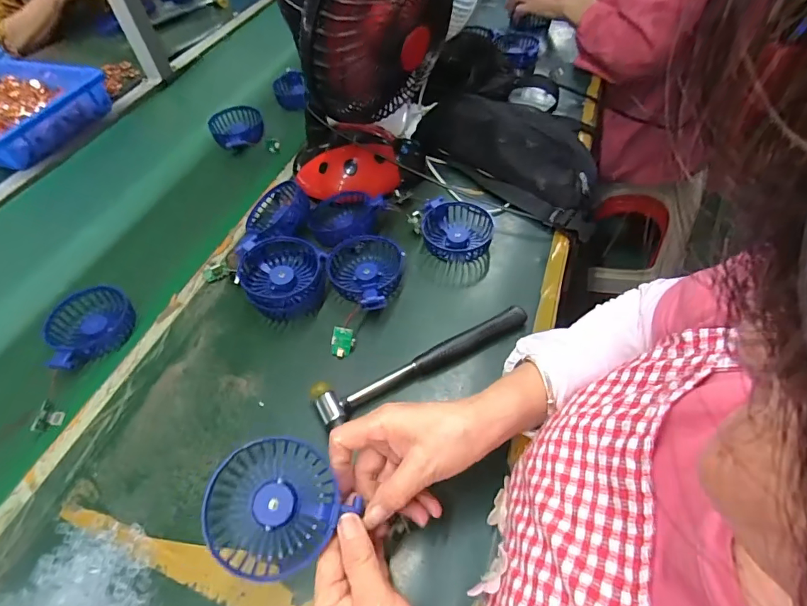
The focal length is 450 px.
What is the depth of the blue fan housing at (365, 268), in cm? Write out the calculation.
Edges: (327, 272), (404, 272)
Real size ≈ 9.5 cm
Size in the image = 404 − 327 = 77 px
Distance = focal length × real size ÷ size in the image = 450 × 9.5 ÷ 77 = 55.5 cm
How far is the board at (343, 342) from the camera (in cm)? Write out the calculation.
Edges: (342, 326), (342, 358)
Real size ≈ 3.4 cm
Size in the image = 358 − 326 = 32 px
Distance = focal length × real size ÷ size in the image = 450 × 3.4 ÷ 32 = 47.8 cm
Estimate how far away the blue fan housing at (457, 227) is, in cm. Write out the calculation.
Edges: (420, 231), (493, 231)
Real size ≈ 9.4 cm
Size in the image = 493 − 420 = 73 px
Distance = focal length × real size ÷ size in the image = 450 × 9.4 ÷ 73 = 57.9 cm
